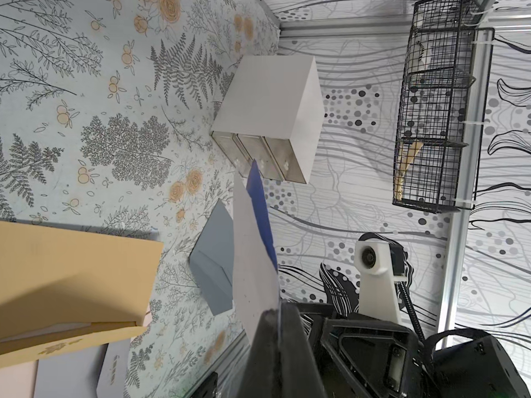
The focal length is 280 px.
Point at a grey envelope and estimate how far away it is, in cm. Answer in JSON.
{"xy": [213, 251], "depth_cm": 53.1}
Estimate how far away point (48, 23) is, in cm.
24.6
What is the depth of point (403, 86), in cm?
55.4
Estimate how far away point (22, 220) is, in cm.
24.6
